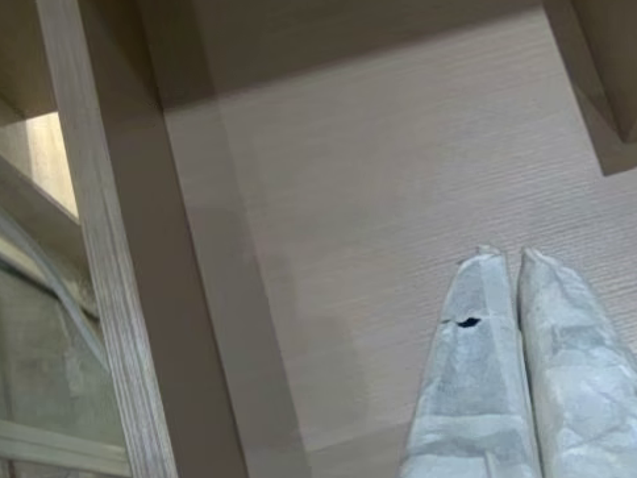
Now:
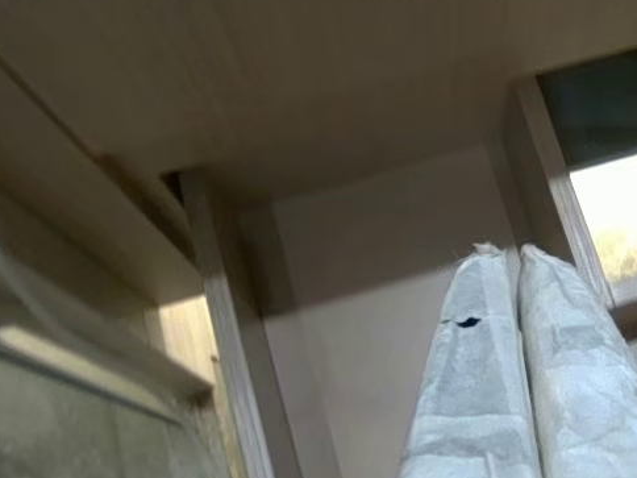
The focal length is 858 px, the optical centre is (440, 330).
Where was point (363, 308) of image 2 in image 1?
[314, 94]
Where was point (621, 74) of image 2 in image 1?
out of view
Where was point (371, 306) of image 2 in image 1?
[326, 91]
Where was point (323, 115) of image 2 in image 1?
out of view
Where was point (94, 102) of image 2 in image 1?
out of view
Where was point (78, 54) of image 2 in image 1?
out of view
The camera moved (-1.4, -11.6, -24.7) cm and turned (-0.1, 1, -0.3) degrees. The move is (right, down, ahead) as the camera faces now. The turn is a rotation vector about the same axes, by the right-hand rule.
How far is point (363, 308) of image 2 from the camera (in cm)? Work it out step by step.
Same point in image 1: (314, 94)
Lens distortion: small
Without the rotation = (314, 94) rotated by (0.1, -1, 0.3) degrees = (300, 91)
Shift in y = 91 - 308 = -217 px
Pixels from centre = 91 - 330 = -239 px
Depth = (focal length · move down - pixels from centre · move ahead) / shift = (858 · (-11.6) - (-239) · (-24.7)) / (-217) = (-9952.8 - 5903.3) / (-217) = -15856.1 / (-217) = 73.1 cm
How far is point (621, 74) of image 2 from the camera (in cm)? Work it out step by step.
Same point in image 1: out of view, so can't triangulate
Depth by eye ≈ 82.5 cm
